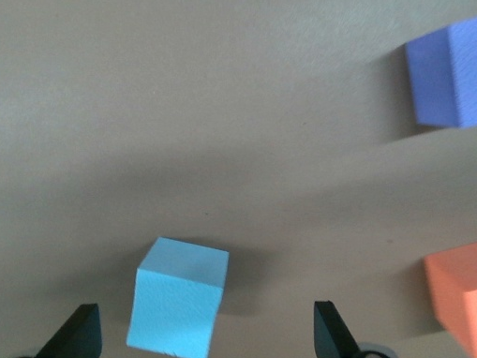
Q1. I'm about to grab the blue block at (180, 278). How wide is it? Round it.
A1. 5 centimetres

Q2. Measure longest side of the blue block at (180, 278). Round it.
A2. 8 centimetres

